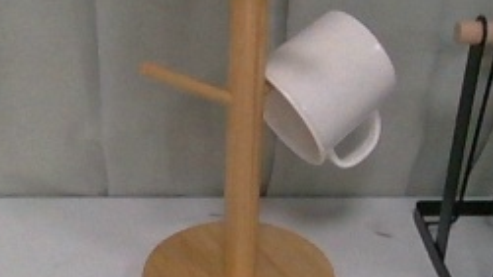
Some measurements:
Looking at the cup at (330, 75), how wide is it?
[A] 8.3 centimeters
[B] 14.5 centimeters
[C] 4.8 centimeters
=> A
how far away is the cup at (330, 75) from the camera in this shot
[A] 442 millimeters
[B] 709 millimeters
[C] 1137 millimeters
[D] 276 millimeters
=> A
